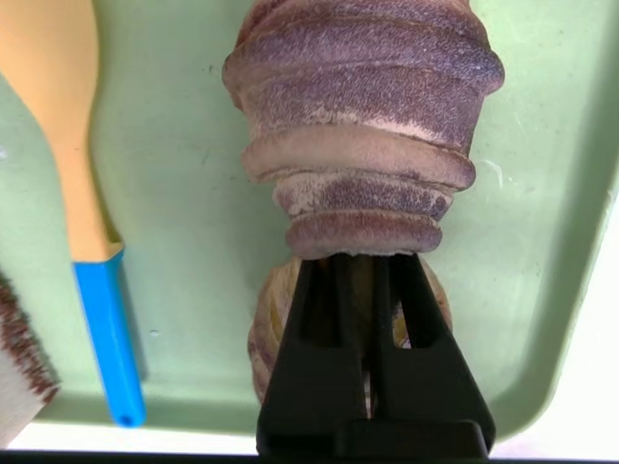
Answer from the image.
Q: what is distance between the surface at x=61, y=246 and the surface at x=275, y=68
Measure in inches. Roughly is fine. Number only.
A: 5
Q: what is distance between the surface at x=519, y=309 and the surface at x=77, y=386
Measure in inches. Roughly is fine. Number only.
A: 8
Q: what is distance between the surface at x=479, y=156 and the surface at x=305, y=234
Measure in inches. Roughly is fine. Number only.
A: 3
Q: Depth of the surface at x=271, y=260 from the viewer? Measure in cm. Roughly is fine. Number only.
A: 15
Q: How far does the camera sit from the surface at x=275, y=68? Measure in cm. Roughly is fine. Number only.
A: 8
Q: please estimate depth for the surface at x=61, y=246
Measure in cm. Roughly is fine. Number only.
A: 16
